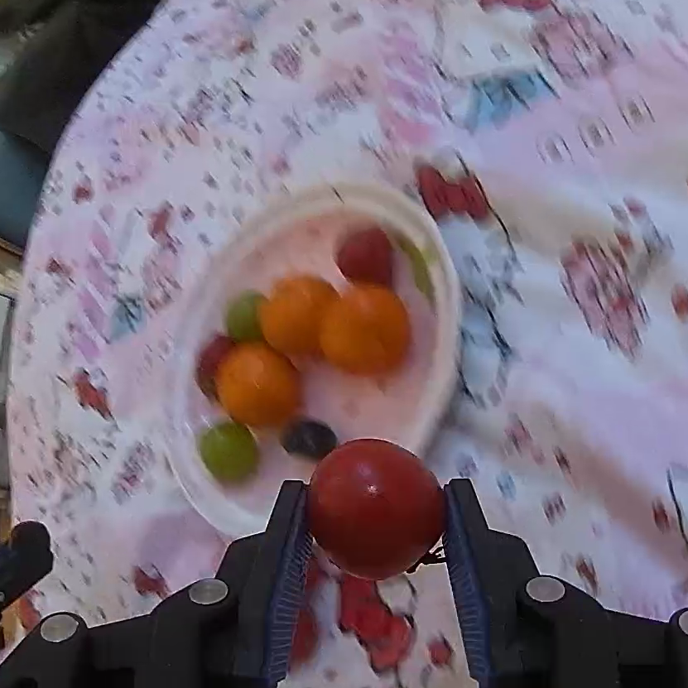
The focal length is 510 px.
In this photo, of the small dark round fruit near (363, 257) and the red cherry tomato near (372, 501), the one closer to the camera is the red cherry tomato.
A string stretched from the red cherry tomato near (372, 501) to the white plate near (294, 235) would measure 22.4 cm.
The true width of the red cherry tomato near (372, 501) is 3.2 cm.
The camera sees the white plate at a depth of 30.2 cm.
